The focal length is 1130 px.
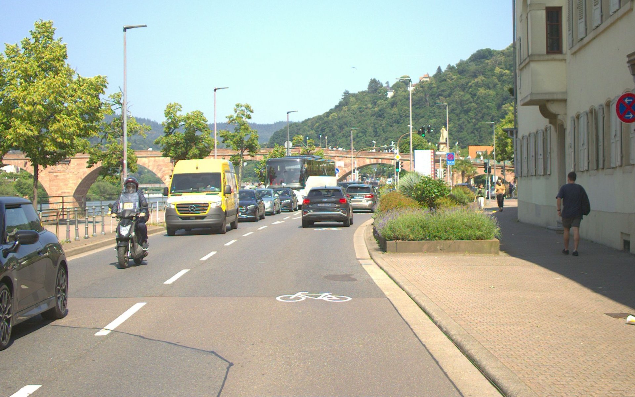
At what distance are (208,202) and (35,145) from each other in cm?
1011

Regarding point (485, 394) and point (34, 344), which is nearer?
point (485, 394)

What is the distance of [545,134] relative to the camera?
3849cm

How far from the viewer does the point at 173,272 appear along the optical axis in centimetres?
1946

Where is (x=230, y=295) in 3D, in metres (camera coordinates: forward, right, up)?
(15.46, -1.16, -1.37)

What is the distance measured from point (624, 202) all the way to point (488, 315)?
41.4ft

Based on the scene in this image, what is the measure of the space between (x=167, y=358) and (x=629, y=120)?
13.8 meters

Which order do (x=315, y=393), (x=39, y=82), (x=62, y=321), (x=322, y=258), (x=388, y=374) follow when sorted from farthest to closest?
(x=39, y=82) > (x=322, y=258) > (x=62, y=321) > (x=388, y=374) > (x=315, y=393)

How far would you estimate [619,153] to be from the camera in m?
25.5

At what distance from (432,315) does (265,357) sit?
156 inches

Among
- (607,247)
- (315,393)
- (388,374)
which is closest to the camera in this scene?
(315,393)

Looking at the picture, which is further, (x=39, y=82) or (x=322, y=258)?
(x=39, y=82)

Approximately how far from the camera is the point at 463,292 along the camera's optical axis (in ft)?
51.4

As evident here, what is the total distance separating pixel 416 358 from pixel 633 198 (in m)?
14.7

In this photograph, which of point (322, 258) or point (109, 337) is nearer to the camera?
point (109, 337)

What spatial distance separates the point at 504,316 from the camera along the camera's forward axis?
41.8 feet

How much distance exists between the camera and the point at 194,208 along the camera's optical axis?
37.6 meters

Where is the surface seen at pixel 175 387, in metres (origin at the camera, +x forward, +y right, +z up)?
(8.42, -1.04, -1.43)

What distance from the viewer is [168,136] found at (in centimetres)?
6779

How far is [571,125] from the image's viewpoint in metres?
33.1

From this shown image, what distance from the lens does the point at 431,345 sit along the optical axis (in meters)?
10.8

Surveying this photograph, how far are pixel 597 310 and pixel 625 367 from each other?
174 inches

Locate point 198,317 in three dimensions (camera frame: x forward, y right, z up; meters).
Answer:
(12.84, -1.32, -1.38)
